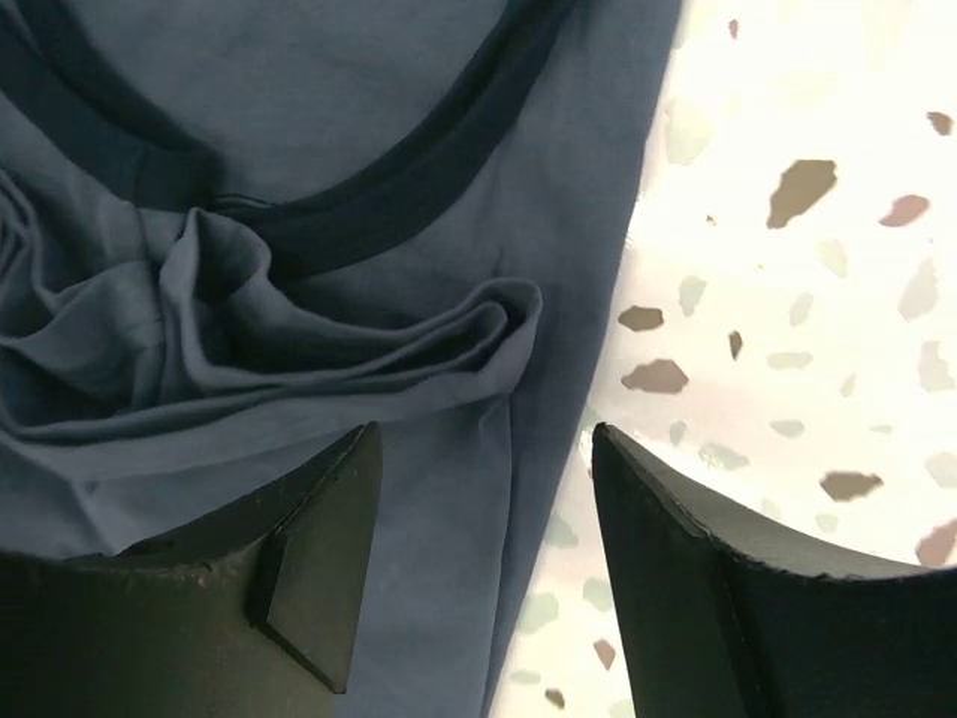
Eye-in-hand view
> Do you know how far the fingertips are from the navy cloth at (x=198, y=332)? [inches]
3 inches
